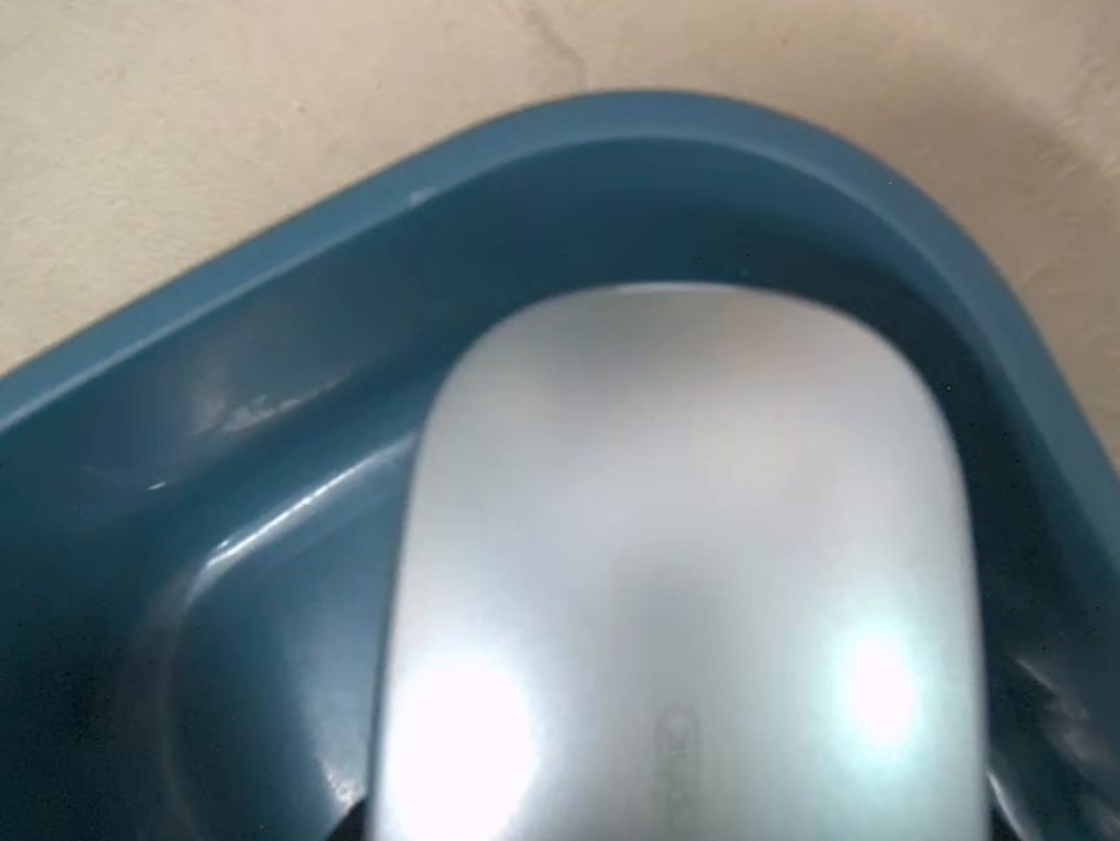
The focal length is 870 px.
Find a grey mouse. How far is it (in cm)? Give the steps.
Position in the image: (679, 824)
Edges: (380, 714), (984, 714)
Size in the image = 984 − 380 = 604 px
Real size ≈ 4.9 cm
Depth = focal length × real size ÷ size in the image = 870 × 4.9 ÷ 604 = 7.1 cm
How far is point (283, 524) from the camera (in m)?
0.15
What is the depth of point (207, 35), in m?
0.17
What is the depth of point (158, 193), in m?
0.17
